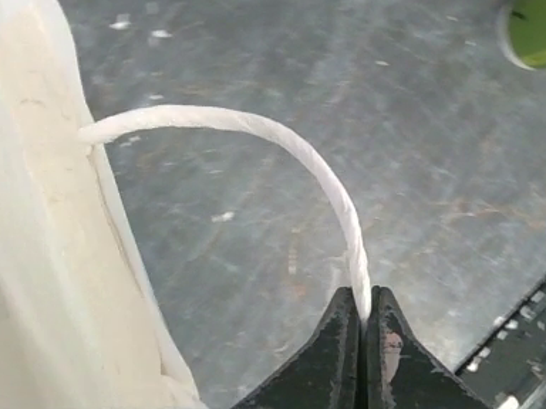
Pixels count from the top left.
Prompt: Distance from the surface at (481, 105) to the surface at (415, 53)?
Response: 6.9 cm

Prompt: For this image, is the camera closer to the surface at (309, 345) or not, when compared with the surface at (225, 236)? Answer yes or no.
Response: yes

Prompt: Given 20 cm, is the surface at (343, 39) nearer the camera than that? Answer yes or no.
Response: no

